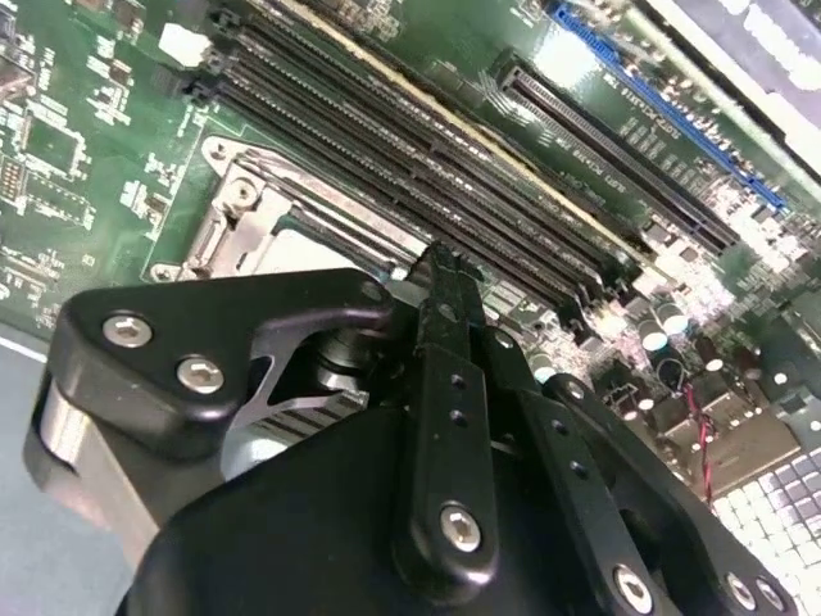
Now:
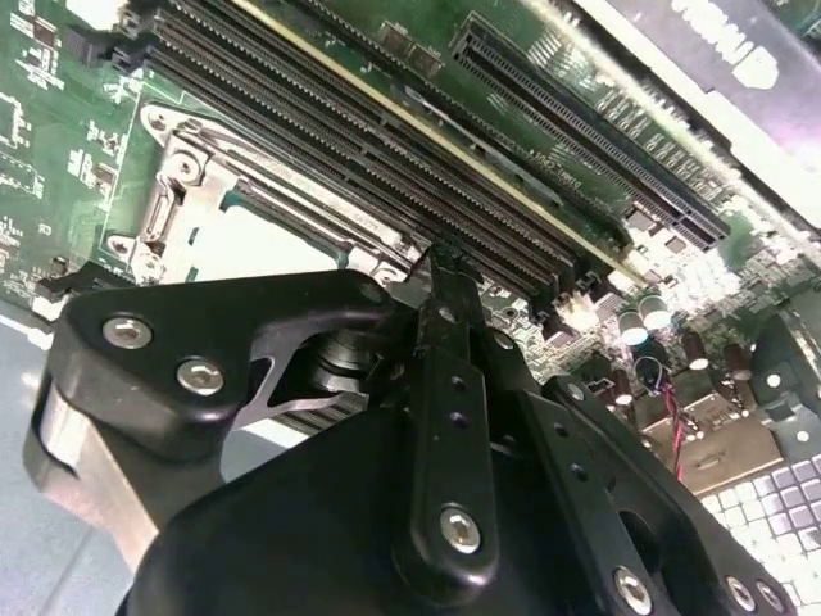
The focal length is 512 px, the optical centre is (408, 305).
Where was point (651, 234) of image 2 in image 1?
[666, 245]
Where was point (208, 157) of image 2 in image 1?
[265, 183]
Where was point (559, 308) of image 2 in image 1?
[589, 315]
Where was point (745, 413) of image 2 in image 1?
[759, 410]
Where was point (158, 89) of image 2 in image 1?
[220, 122]
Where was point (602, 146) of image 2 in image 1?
[628, 164]
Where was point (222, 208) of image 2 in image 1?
[273, 232]
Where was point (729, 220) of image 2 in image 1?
[736, 229]
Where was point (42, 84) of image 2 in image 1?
[109, 120]
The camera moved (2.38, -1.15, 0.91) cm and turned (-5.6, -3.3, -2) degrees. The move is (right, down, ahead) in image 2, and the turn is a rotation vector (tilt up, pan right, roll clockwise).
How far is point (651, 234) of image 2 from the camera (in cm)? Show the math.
Match in image 1: (666, 245)
Lens distortion: small
With the camera's turn undone = (666, 245) rotated by (5.6, 3.3, 2) degrees = (712, 201)
Parallax in x = 712 − 651 = 61 px
Pixels from centre = 712 − 408 = 304 px
Depth = (focal length × move right − pixels from centre × move ahead) ÷ parallax = (512 × 2.38 − 304 × 0.91) ÷ 61 = (1218.56 − 276.64) ÷ 61 = 941.92 ÷ 61 = 15.4 cm
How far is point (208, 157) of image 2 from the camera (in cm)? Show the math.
Match in image 1: (265, 183)
Lens distortion: small
With the camera's turn undone = (265, 183) rotated by (5.6, 3.3, 2) degrees = (298, 126)
Parallax in x = 298 − 208 = 90 px
Pixels from centre = 298 − 408 = -110 px
Depth = (focal length × move right − pixels from centre × move ahead) ÷ parallax = (512 × 2.38 − (-110) × 0.91) ÷ 90 = (1218.56 − (-100.1)) ÷ 90 = 1318.66 ÷ 90 = 14.7 cm
